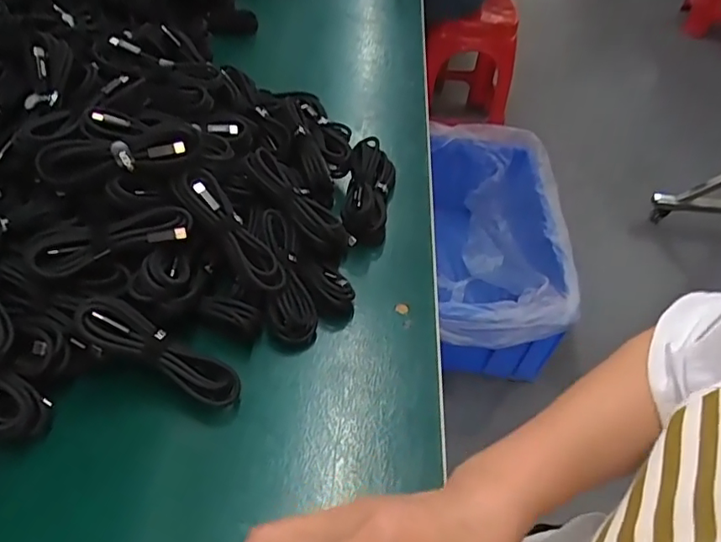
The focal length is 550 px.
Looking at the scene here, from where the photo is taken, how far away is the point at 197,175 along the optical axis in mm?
421

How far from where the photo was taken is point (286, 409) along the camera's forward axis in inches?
15.04

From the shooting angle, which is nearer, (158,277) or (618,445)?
(618,445)

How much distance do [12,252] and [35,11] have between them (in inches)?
13.03

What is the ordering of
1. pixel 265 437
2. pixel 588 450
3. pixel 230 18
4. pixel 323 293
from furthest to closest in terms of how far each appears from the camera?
pixel 230 18 > pixel 323 293 > pixel 265 437 > pixel 588 450

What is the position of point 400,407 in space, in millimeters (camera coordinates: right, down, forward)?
(28, 96, 388)

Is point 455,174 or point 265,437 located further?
point 455,174

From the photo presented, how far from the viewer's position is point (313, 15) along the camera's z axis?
2.801 feet

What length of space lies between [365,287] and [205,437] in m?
0.169

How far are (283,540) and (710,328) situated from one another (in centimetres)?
27.1

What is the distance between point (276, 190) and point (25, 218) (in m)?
0.182

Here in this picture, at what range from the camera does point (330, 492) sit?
0.347 m

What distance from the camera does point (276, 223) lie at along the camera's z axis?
45.4 cm

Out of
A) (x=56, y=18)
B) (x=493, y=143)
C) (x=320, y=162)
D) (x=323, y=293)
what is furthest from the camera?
(x=493, y=143)

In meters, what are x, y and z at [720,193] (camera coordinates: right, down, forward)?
(1.111, -0.240, 1.700)

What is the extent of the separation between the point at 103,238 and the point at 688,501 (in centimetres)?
36.7

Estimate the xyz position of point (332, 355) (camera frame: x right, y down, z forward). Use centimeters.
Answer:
(-2.1, 6.4, 41.5)

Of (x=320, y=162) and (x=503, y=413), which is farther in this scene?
(x=503, y=413)

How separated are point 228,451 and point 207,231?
0.160 m

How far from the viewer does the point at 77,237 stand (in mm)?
382

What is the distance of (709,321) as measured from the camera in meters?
0.333

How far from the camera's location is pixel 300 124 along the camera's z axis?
512 millimetres

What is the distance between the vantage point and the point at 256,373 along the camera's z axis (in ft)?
1.306
